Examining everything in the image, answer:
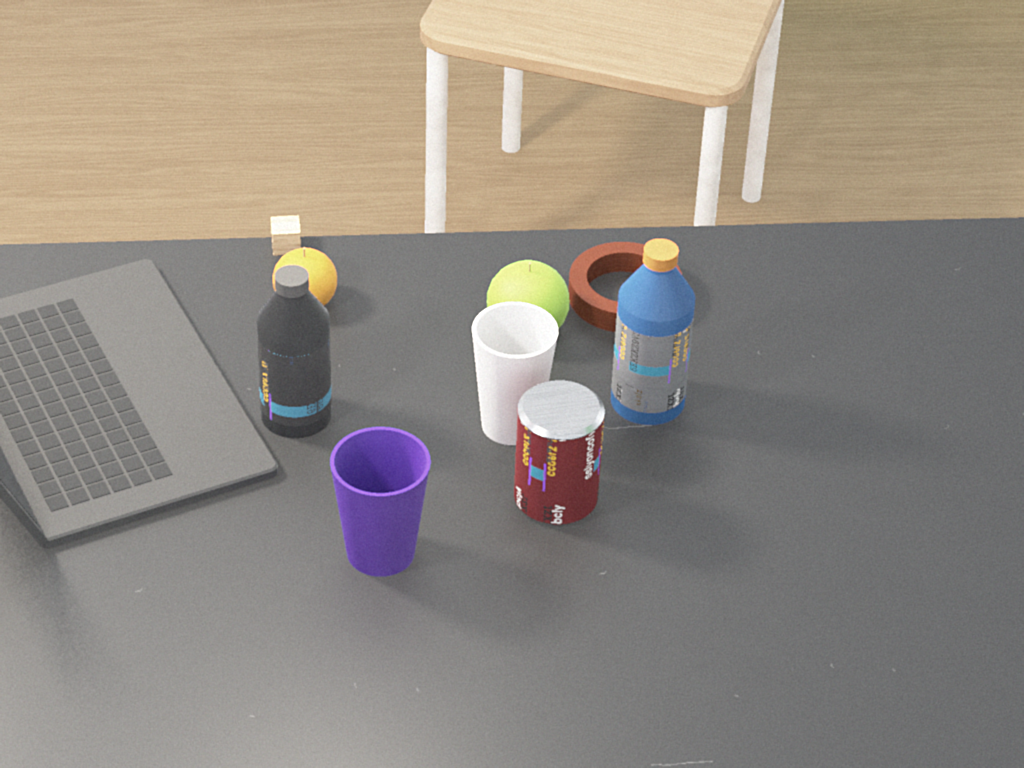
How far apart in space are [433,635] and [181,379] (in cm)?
38.1

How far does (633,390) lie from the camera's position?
2300 millimetres

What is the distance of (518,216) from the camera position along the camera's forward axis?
381.0 cm

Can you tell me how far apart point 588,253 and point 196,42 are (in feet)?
5.927

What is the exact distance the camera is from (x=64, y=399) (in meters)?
2.306

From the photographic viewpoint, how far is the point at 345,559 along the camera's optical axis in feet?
7.165

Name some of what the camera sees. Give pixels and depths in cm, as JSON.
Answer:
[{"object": "cube", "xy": [285, 234], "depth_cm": 247.2}, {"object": "can", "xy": [558, 452], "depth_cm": 215.9}]

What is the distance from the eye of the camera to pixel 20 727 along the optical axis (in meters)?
2.034

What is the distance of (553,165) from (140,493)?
5.854 feet

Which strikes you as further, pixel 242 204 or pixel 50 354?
pixel 242 204

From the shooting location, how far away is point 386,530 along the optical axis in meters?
2.123

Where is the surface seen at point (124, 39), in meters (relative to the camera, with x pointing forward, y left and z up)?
(4.123, 0.626, 0.556)

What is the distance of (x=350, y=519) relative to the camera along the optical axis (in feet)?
6.975

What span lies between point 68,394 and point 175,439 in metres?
0.116

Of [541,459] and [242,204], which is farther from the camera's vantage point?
[242,204]

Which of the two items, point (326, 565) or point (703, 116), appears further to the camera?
point (703, 116)

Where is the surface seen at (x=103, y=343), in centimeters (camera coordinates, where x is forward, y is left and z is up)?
(236.5, 37.8, 3.8)

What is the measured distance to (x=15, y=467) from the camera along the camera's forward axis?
223.8 centimetres
